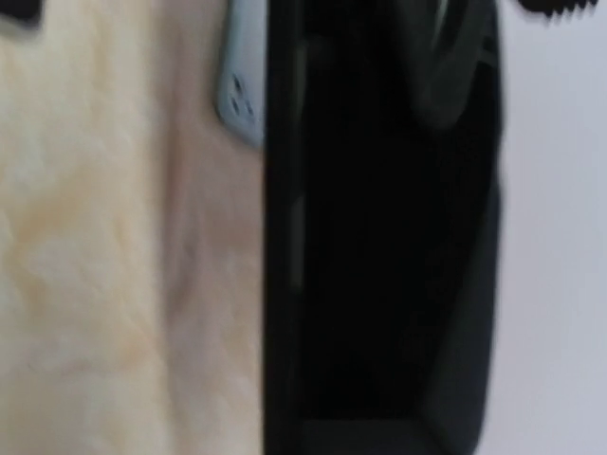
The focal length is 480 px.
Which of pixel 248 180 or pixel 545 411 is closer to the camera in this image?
pixel 248 180

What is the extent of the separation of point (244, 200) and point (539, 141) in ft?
1.356

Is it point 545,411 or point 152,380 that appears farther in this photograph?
point 545,411

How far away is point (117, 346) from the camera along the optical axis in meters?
0.229

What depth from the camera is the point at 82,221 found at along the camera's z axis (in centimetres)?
22.4

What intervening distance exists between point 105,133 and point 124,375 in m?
0.126

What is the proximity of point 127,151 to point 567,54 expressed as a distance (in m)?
0.547

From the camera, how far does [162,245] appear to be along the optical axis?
0.869 feet

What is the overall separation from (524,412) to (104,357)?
52.2 cm

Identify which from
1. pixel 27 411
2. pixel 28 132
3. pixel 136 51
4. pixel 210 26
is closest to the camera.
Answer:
pixel 27 411

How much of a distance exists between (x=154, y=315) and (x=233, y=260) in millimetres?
75

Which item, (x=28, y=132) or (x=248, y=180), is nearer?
(x=28, y=132)

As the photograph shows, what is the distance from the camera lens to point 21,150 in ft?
0.663

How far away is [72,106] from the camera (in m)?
0.228

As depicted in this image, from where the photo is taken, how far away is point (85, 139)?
233 millimetres

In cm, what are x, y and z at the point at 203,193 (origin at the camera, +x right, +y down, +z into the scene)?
(-6.0, -2.1, 29.9)

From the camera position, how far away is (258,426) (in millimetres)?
302

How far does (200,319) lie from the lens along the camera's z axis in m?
0.279

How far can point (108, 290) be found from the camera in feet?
0.757

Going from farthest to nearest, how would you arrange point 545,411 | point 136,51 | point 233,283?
point 545,411
point 233,283
point 136,51

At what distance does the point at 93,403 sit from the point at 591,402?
1.790 ft

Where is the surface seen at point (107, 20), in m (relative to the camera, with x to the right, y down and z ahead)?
(-0.109, -0.119, 0.253)

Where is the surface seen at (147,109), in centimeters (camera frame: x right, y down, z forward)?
(-8.8, -6.9, 27.0)
